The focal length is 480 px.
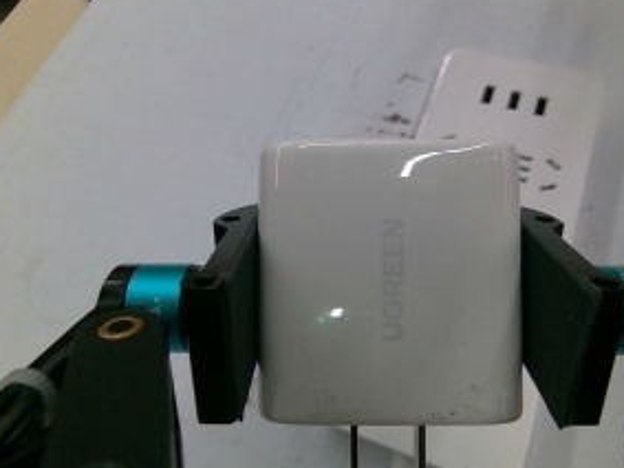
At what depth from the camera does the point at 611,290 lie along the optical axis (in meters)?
0.061

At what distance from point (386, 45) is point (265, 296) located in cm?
27.9

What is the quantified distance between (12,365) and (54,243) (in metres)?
0.071

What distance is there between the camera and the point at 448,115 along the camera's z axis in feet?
0.830

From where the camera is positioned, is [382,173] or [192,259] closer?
[382,173]

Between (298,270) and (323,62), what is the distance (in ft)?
0.883

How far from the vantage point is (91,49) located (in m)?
0.360

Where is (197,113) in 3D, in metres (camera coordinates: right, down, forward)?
(-0.074, -0.078, 0.317)

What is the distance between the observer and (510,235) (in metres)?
0.076

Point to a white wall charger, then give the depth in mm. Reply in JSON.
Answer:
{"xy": [386, 279], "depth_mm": 76}

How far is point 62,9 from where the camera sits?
40.7cm

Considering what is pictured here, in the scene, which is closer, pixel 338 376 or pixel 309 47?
pixel 338 376

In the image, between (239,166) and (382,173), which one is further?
(239,166)

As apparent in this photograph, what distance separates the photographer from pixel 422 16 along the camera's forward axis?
0.322 m

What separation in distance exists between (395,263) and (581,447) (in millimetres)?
189

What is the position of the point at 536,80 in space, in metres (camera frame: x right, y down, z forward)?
(0.123, -0.084, 0.254)

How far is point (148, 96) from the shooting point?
0.330m

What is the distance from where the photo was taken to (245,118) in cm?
31.0
